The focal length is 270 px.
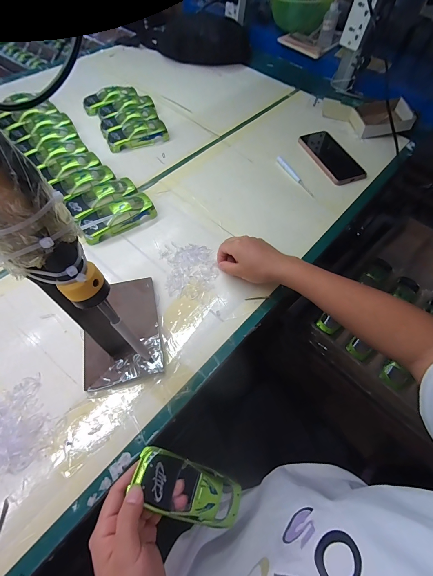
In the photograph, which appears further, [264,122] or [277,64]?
[277,64]

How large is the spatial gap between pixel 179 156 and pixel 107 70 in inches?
15.14

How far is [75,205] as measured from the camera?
1.552 ft

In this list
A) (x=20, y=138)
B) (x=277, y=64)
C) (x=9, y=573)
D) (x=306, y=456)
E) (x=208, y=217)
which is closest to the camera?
(x=9, y=573)

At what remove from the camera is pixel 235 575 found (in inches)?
9.76

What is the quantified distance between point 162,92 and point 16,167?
0.71m

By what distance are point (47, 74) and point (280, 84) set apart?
2.037ft

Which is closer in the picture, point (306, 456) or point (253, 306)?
point (253, 306)

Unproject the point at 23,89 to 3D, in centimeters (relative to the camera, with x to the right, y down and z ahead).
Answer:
(-48.3, -50.0, 69.6)

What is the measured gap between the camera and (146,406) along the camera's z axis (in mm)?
342

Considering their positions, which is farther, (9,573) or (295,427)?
(295,427)

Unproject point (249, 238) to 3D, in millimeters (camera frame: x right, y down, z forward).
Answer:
(51, -74, 409)

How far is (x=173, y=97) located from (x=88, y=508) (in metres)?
0.82

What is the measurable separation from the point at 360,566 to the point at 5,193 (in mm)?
305

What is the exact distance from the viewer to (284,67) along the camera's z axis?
78.2 cm

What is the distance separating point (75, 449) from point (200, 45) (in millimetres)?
976

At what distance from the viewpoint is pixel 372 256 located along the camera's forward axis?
67.9 centimetres

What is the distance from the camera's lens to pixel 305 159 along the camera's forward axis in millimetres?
586

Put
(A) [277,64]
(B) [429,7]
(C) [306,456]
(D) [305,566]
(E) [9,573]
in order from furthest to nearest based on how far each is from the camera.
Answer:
(B) [429,7]
(A) [277,64]
(C) [306,456]
(E) [9,573]
(D) [305,566]

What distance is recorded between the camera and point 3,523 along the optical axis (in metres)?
0.28

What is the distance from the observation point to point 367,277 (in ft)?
2.10

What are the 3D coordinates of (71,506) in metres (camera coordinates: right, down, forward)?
(-0.155, 0.234, 0.291)

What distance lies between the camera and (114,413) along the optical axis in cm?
33.8
